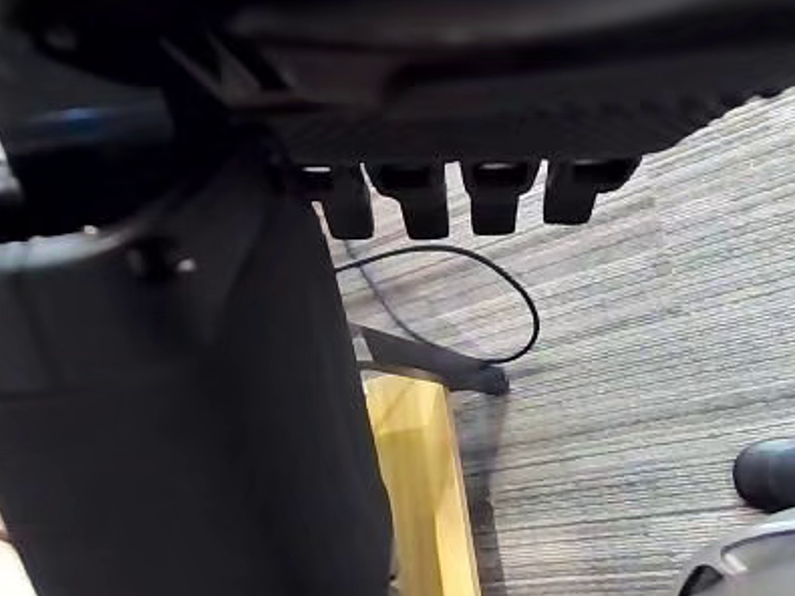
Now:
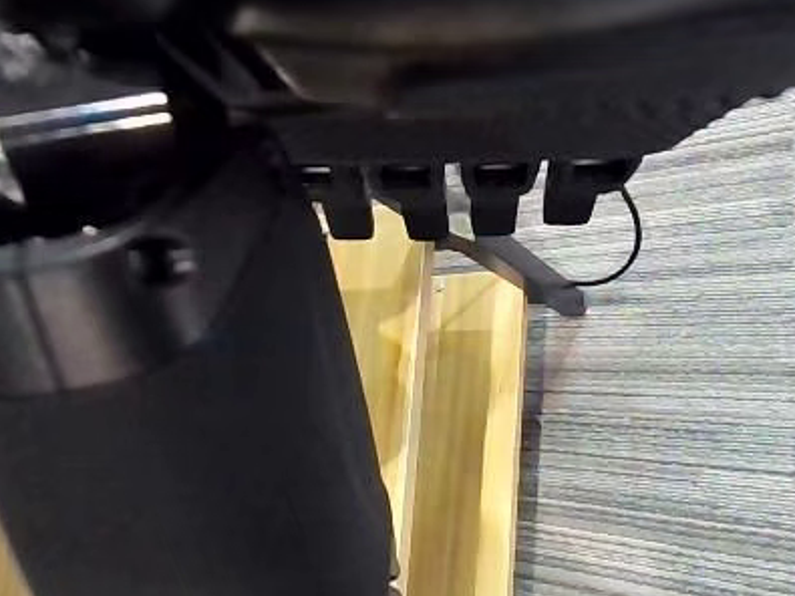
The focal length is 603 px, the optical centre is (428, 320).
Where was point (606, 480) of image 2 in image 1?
[565, 548]
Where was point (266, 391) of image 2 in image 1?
on the gripper
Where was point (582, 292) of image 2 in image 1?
[501, 369]
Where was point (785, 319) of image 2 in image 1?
[687, 360]
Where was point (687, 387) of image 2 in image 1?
[617, 442]
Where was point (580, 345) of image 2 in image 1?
[511, 419]
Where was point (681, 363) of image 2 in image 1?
[606, 419]
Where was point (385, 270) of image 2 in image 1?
hidden
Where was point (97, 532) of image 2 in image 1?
on the gripper
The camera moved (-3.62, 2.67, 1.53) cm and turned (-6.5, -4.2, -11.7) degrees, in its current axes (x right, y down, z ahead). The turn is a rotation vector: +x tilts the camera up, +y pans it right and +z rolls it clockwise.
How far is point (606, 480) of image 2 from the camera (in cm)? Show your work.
In image 1: (565, 548)
Lens distortion: small
Without the rotation = (565, 548) rotated by (6.5, 4.2, 11.7) degrees = (564, 503)
Shift in x = 564 - 606 = -42 px
Pixels from centre = 564 - 428 = 136 px
Depth = (focal length × move right - pixels from centre × move ahead) / shift = (603 × (-3.62) - 136 × 1.53) / (-42) = (-2182.86 - 208.08) / (-42) = -2390.94 / (-42) = 56.9 cm
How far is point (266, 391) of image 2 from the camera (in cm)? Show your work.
In image 1: it moves with the camera, so can't triangulate
Estimated depth ≈ 5.1 cm
